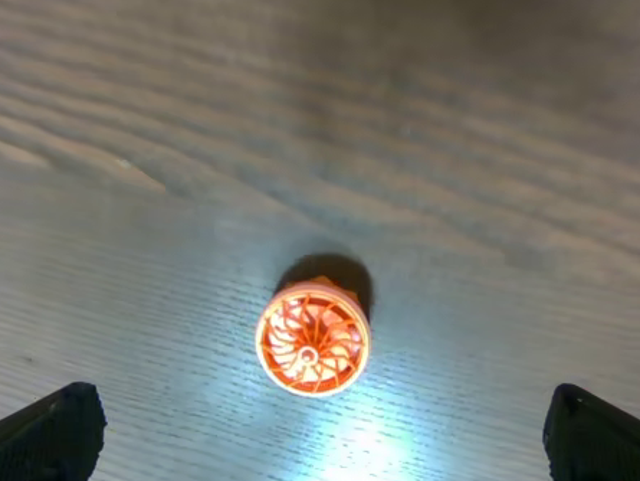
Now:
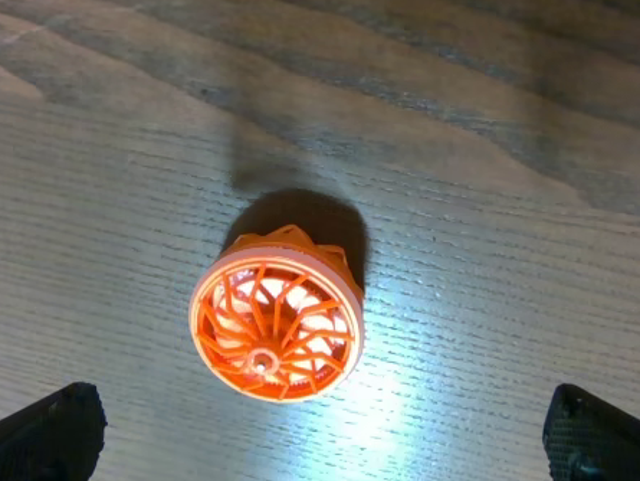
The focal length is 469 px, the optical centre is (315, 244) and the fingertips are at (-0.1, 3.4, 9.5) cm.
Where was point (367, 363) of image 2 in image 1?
[369, 378]
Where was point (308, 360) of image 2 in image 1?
[334, 360]
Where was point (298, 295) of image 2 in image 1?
[328, 316]
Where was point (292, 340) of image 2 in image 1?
[325, 345]
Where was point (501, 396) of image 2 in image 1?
[465, 403]
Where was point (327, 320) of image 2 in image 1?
[347, 332]
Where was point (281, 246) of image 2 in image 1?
[319, 284]
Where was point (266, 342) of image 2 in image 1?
[310, 343]
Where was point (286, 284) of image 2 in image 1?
[321, 308]
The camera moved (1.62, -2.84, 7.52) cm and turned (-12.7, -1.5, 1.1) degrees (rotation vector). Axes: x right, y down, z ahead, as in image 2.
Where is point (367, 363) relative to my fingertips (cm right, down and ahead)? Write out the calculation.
In image 1: (369, 378)
Lens distortion: small
With the camera's turn undone = (369, 378) rotated by (12.7, 1.5, -1.1) degrees = (381, 270)
Disparity in y = 270 − 363 = -93 px
Pixels from centre = 270 − 244 = 26 px
Depth = (focal length × move down − pixels from centre × move ahead) ÷ disparity = (469 × (-2.84) − 26 × 7.52) ÷ (-93) = (-1331.96 − 195.52) ÷ (-93) = -1527.48 ÷ (-93) = 16.4 cm
Right of the camera = (x − centre x) × depth ÷ focal length = (367 − 315) × 16.4 ÷ 469 = 1.8 cm
Down from the camera = (y − centre y) × depth ÷ focal length = (363 − 244) × 16.4 ÷ 469 = 4.2 cm
From the fingertips = (right, down, depth) − fingertips = (1.8, 4.2, 16.4) − (-0.1, 3.4, 9.5) = (1.9, 0.8, 6.9) cm
Would the fingertips close on that exact spot? no
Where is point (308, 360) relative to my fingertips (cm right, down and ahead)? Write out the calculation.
In image 1: (334, 360)
Lens distortion: small
With the camera's turn undone = (334, 360) rotated by (12.7, 1.5, -1.1) degrees = (347, 253)
Disparity in y = 253 − 360 = -107 px
Pixels from centre = 253 − 244 = 9 px
Depth = (focal length × move down − pixels from centre × move ahead) ÷ disparity = (469 × (-2.84) − 9 × 7.52) ÷ (-107) = (-1331.96 − 67.68) ÷ (-107) = -1399.64 ÷ (-107) = 13.1 cm
Right of the camera = (x − centre x) × depth ÷ focal length = (308 − 315) × 13.1 ÷ 469 = -0.2 cm
Down from the camera = (y − centre y) × depth ÷ focal length = (360 − 244) × 13.1 ÷ 469 = 3.2 cm
From the fingertips = (right, down, depth) − fingertips = (-0.2, 3.2, 13.1) − (-0.1, 3.4, 9.5) = (-0.1, -0.2, 3.6) cm
Would the fingertips close on that exact spot? no
